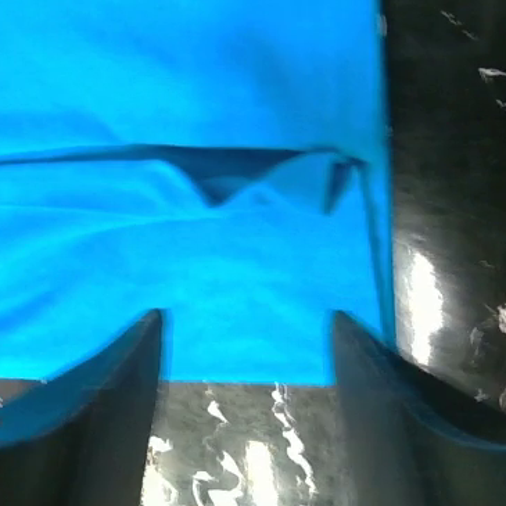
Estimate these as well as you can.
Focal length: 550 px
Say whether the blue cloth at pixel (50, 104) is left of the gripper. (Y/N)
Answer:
Y
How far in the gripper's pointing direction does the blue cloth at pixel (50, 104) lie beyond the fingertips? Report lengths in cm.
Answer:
10.6cm
